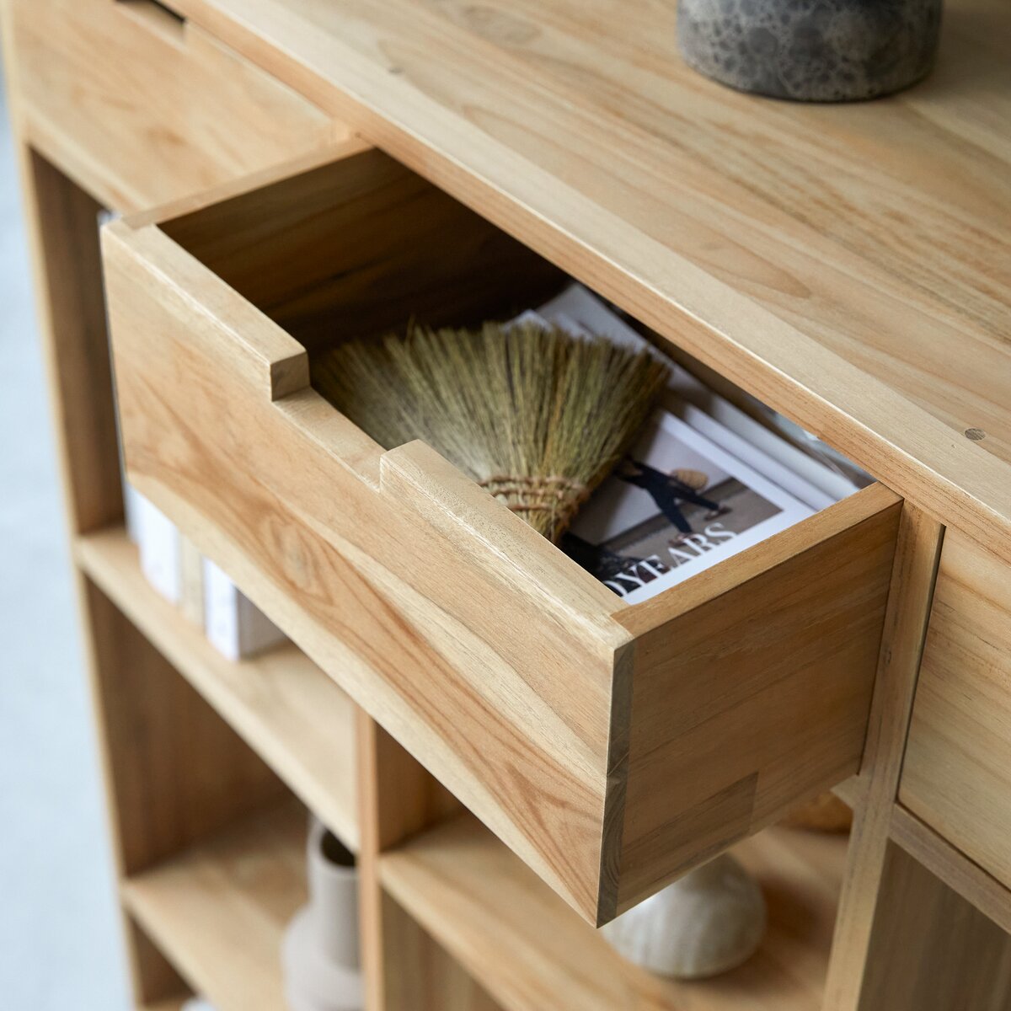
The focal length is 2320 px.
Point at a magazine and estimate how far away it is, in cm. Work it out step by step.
Position in the image: (708, 408)
Opposite edges: (554, 298), (839, 499)
Apparent size = sqrt((839 - 554)^2 + (499 - 298)^2) = 349 px
Actual size ≈ 19.6 cm
Distance = focal length * actual size / apparent size = 2320 * 19.6 / 349 = 130.3 cm
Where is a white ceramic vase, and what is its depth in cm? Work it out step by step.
Position in the image: (693, 924)
Opposite edges: (618, 950), (764, 900)
Apparent size = sqrt((764 - 618)^2 + (950 - 900)^2) = 154 px
Actual size ≈ 9.4 cm
Distance = focal length * actual size / apparent size = 2320 * 9.4 / 154 = 141.6 cm
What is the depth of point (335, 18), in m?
1.33
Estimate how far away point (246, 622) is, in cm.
173.1
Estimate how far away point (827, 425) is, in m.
1.07
